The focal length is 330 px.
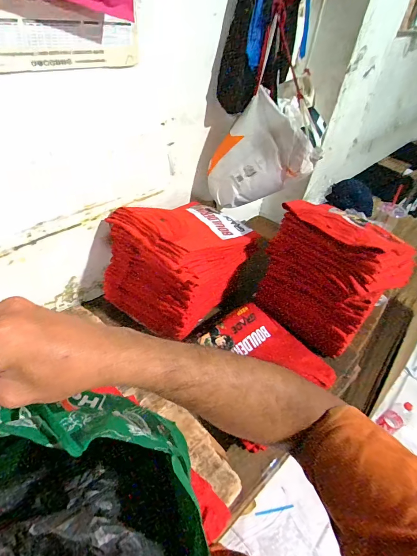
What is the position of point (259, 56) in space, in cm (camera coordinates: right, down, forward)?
(12.2, -53.2, 78.7)

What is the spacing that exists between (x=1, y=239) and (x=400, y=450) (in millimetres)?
728

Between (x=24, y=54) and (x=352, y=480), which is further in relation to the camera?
(x=24, y=54)

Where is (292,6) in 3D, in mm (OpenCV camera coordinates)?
(188, -607, 733)

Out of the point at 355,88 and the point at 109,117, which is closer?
the point at 109,117

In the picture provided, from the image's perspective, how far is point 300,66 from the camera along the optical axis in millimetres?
958

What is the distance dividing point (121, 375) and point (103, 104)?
626 mm

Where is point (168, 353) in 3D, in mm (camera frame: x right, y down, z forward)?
(-34, 65, 283)

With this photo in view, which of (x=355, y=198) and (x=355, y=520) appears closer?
(x=355, y=520)

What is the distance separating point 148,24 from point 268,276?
60.6cm

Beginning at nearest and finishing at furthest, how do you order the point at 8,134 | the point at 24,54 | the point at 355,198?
the point at 24,54, the point at 8,134, the point at 355,198

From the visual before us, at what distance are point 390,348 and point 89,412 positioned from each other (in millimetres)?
1062

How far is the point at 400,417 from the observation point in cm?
140.0

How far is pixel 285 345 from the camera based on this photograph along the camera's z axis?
2.554ft

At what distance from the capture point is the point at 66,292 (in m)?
0.87

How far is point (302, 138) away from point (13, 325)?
808 millimetres

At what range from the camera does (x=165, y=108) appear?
0.79m

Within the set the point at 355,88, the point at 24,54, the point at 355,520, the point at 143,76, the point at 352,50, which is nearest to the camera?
the point at 355,520

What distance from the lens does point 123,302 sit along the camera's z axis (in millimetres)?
872

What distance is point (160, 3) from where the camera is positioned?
24.74 inches

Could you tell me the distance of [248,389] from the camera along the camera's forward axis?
0.31 meters

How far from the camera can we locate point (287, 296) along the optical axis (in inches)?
33.52

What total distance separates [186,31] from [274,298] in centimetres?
65.3
